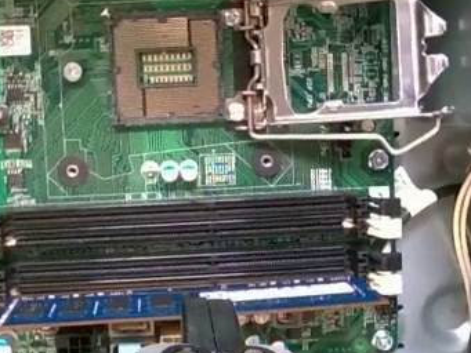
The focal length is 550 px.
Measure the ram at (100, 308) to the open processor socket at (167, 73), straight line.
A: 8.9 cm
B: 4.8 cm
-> A
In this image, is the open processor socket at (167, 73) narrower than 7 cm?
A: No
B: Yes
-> B
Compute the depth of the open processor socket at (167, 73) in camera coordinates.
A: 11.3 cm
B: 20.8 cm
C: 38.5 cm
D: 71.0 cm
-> B
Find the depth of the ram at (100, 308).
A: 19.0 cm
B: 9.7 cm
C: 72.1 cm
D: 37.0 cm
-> A
